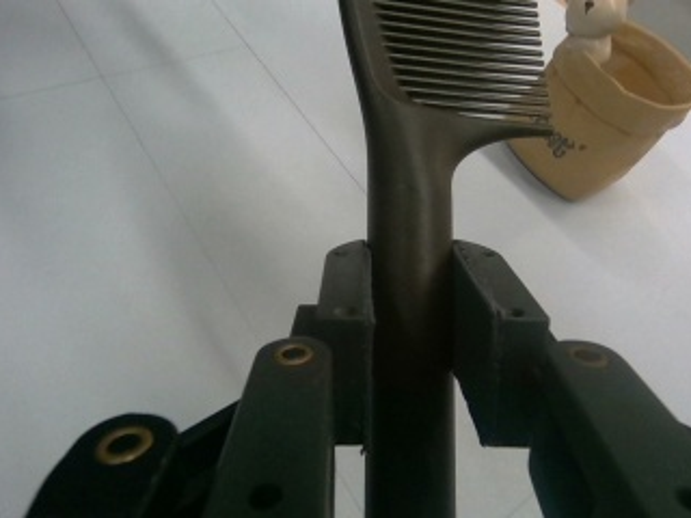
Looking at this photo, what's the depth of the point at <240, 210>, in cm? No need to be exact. approx. 24 centimeters
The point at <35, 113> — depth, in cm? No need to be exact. approx. 26 centimeters
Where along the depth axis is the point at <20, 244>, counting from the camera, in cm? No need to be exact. approx. 21 centimeters
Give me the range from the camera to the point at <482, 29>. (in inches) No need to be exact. approx. 4 inches
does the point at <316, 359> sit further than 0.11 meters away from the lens nope
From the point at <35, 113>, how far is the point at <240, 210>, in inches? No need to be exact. approx. 5 inches
